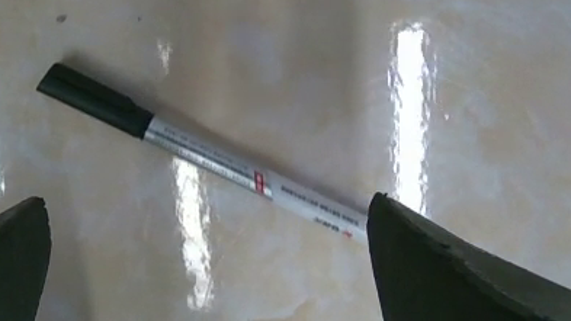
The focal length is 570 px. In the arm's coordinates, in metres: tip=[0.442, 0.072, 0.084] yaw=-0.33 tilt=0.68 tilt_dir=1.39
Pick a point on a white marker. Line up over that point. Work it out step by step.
White marker: at (66, 83)
Spot straight below the gripper: (231, 155)
Error right in the image: about -0.059 m
Error up in the image: about 0.024 m
Image right, in the arm's axes = (cos(yaw), sin(yaw)) = (cos(-0.33), sin(-0.33)) = (0.946, -0.324)
Image up, in the arm's axes = (-sin(yaw), cos(yaw)) = (0.324, 0.946)
Move = error right * image right + error up * image up = -0.059 * (0.946, -0.324) + 0.024 * (0.324, 0.946) = (-0.048, 0.042) m
New position = tip + move = (0.442, 0.072) + (-0.048, 0.042) = (0.394, 0.114) m
Length of the move = sqrt((-0.048)^2 + 0.042^2) = 0.064 m
Lined up to begin with (within 0.02 m)? 0.064 >= 0.02, so no
